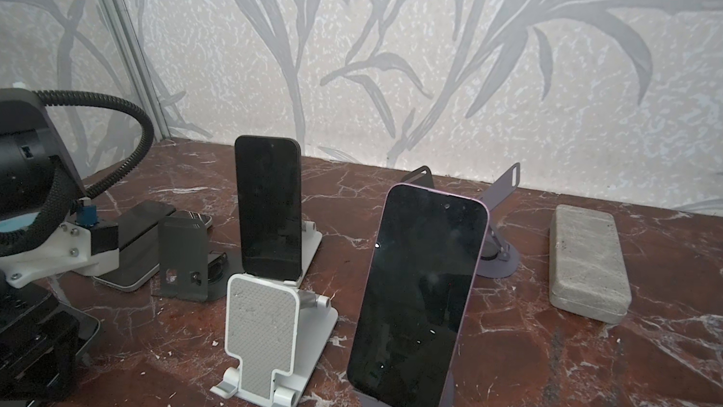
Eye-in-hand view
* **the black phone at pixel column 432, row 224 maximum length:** 14 centimeters
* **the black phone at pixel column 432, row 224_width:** 7 centimeters
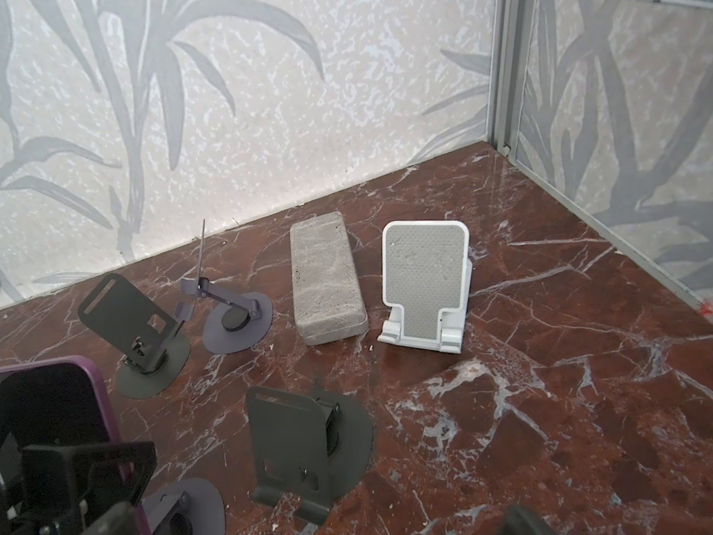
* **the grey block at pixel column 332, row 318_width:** 6 centimeters
